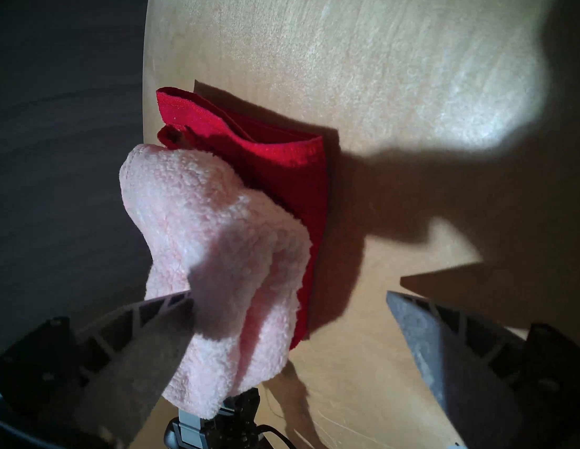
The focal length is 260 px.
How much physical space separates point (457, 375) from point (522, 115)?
0.080 metres

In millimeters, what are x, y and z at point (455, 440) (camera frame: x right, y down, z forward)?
(101, 134, 125)

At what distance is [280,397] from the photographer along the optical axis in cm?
32.2

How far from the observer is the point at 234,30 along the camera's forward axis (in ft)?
0.493

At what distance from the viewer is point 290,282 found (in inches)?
4.67

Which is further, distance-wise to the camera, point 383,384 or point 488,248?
point 383,384

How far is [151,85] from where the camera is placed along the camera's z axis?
11.66 inches

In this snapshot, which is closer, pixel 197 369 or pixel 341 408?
pixel 197 369

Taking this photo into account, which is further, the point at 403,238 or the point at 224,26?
the point at 224,26

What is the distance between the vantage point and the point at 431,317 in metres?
0.077

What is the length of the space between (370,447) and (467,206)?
23.9 centimetres

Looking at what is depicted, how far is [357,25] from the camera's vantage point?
0.308 ft

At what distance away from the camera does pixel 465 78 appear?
72 mm

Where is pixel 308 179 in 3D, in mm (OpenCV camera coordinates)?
(9, -23, 128)

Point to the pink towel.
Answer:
(214, 238)

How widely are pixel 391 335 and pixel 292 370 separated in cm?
16.1

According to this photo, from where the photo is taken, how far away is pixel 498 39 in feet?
0.196

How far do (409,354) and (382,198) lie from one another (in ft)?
0.296
